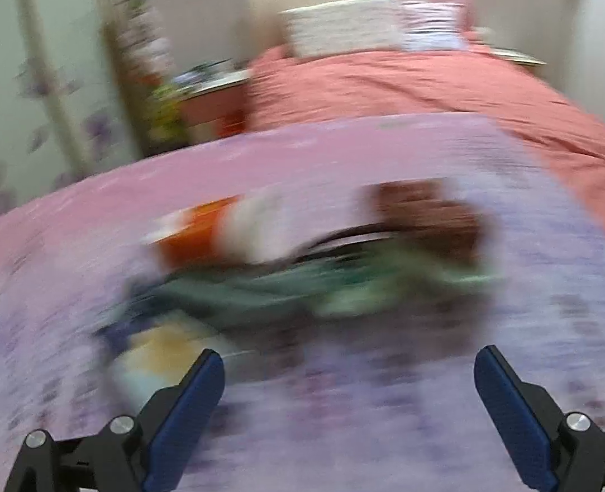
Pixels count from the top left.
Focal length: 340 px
Operator: If you measured straight from the surface at column 432, row 135 to the surface at column 291, row 85 with a ruler, what would you get?
Robot: 1166 mm
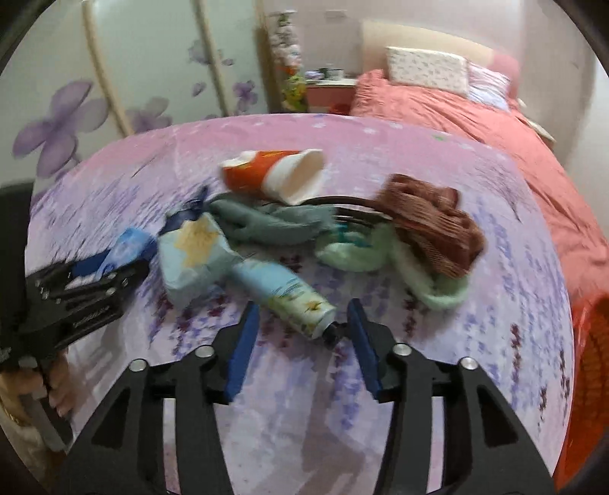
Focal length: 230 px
Operator: If you measured straight from the surface at column 328, row 362 to the surface at column 160, row 325 with a ruler, what would you get?
Robot: 125 mm
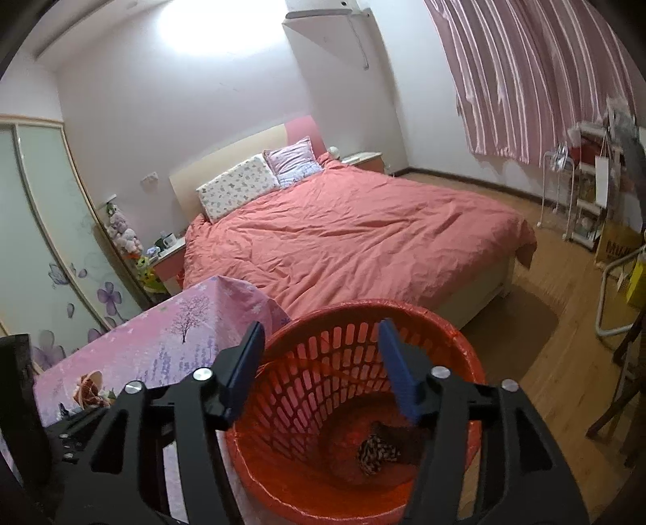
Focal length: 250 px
Operator: If you measured straight from the surface at column 292, row 164 to the surface at column 248, row 459 with a ruler, what would you get?
Robot: 2193 mm
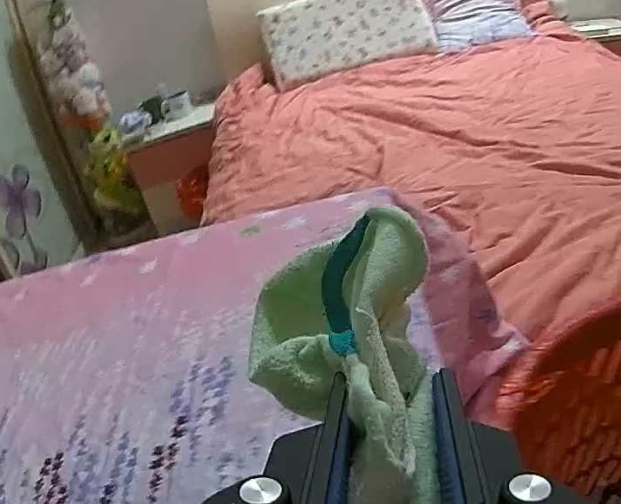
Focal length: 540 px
Operator: If you measured straight from the surface at column 145, row 444 to the surface at column 113, row 98 with a ruler, what would you get?
Robot: 2274 mm
